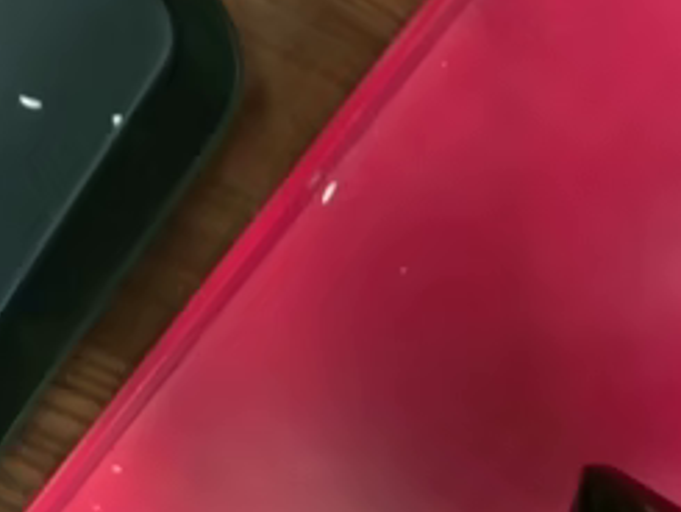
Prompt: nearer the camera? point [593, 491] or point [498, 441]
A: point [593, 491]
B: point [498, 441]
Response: A: point [593, 491]

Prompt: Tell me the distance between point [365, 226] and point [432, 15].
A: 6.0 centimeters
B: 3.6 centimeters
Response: A: 6.0 centimeters

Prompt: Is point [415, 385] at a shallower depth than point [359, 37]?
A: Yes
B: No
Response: B: No

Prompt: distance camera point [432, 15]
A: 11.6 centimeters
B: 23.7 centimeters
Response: B: 23.7 centimeters

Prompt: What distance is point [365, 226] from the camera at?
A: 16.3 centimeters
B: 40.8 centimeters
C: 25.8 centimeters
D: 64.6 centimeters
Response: C: 25.8 centimeters

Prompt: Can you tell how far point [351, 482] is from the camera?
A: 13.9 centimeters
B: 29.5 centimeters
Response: B: 29.5 centimeters

